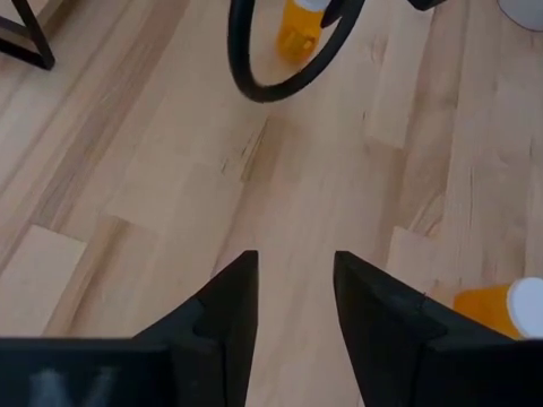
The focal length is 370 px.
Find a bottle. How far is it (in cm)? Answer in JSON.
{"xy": [299, 37], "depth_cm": 33.1}
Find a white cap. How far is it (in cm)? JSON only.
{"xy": [537, 306], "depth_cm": 26.1}
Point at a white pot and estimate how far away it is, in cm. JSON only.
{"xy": [537, 17], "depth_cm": 44.4}
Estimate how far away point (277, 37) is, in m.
0.352
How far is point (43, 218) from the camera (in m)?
0.267
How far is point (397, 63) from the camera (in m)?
0.392
